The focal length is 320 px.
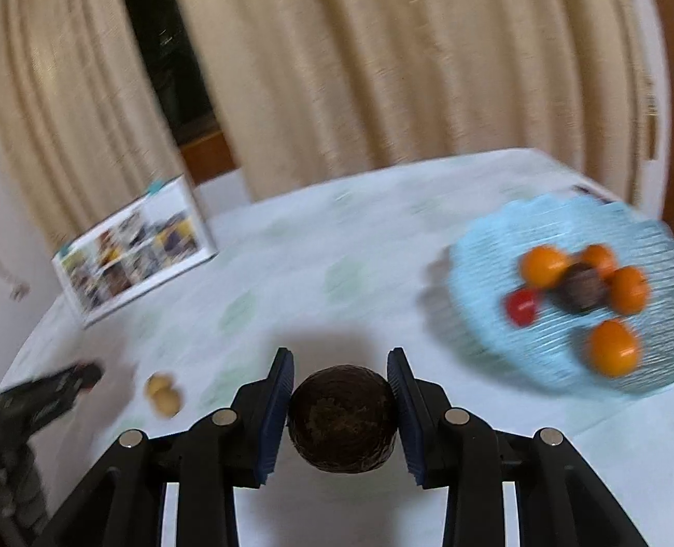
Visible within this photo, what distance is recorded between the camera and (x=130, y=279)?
1.475ft

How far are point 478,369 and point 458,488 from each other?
0.558 ft

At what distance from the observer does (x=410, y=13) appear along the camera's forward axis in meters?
0.510

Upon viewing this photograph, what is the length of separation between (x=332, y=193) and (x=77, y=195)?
76.5cm

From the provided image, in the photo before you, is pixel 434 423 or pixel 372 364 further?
pixel 372 364

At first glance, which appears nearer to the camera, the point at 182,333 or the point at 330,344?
the point at 330,344

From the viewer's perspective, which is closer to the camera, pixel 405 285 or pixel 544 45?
pixel 405 285

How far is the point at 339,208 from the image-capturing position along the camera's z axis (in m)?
0.481

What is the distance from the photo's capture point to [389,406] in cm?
9.5

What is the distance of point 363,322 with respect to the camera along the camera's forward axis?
0.275m

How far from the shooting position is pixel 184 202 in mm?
454

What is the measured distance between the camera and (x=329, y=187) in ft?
1.730

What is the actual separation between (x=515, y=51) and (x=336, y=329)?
2.502ft

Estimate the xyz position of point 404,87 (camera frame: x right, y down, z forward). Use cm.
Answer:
(16.2, -45.3, 66.8)

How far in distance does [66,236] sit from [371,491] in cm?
111.2

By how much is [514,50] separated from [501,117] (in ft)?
0.644

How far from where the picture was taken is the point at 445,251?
1.060ft

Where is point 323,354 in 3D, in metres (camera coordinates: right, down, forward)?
(-0.011, 0.067, 0.257)

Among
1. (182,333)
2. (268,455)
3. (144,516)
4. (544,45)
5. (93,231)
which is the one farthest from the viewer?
(544,45)

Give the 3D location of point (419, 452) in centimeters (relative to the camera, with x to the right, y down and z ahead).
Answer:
(2.0, 4.3, 6.6)

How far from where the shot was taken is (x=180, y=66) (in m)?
0.729

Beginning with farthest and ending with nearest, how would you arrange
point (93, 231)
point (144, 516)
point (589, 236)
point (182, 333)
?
point (93, 231) → point (182, 333) → point (589, 236) → point (144, 516)

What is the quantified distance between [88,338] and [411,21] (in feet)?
2.899
